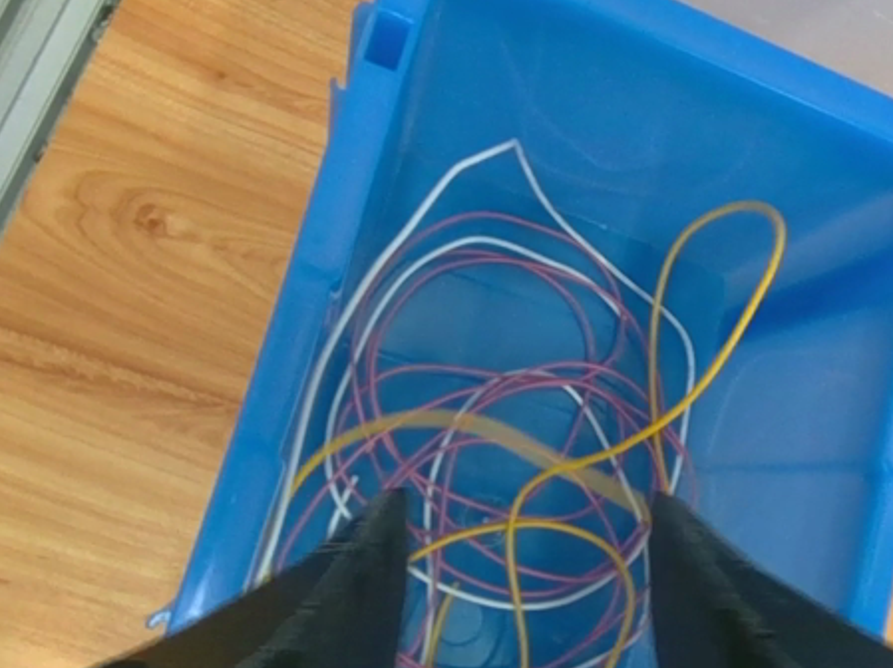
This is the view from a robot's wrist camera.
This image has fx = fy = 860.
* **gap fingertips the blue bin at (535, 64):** 12.3cm.
